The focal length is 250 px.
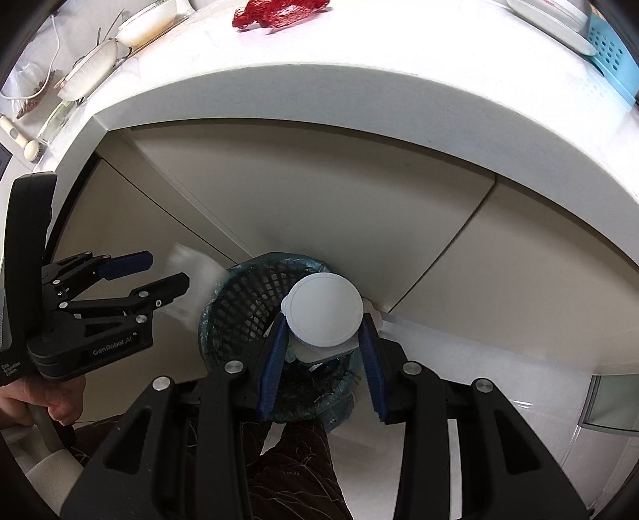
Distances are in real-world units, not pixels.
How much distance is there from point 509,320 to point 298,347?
0.390m

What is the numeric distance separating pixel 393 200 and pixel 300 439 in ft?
1.763

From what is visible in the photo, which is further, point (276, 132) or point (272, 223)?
point (272, 223)

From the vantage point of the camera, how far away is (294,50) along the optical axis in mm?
88

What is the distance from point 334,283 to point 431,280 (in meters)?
0.251

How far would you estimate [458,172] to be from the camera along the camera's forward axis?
13.0 cm

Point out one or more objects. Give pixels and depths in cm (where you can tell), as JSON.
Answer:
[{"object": "white bench", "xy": [319, 72], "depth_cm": 8.4}, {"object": "white-capped bottle", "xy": [322, 310], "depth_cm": 11.1}, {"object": "red net bag", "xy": [279, 14]}]

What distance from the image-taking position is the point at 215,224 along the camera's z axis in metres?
0.507

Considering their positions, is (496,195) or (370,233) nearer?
(496,195)

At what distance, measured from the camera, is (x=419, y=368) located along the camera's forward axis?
7.3cm

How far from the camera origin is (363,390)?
2.528 ft

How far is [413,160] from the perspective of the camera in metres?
0.138

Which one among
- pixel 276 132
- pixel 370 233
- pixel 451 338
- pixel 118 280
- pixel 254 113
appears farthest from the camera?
pixel 451 338

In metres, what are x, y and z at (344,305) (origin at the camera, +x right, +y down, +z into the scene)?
(0.009, 0.021, 0.112)

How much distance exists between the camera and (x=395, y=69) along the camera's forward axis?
0.238ft

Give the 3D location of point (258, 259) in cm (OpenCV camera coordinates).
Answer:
(-11.4, -0.2, 41.6)

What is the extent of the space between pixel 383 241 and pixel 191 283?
43.8 centimetres

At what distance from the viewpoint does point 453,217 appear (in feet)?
0.572
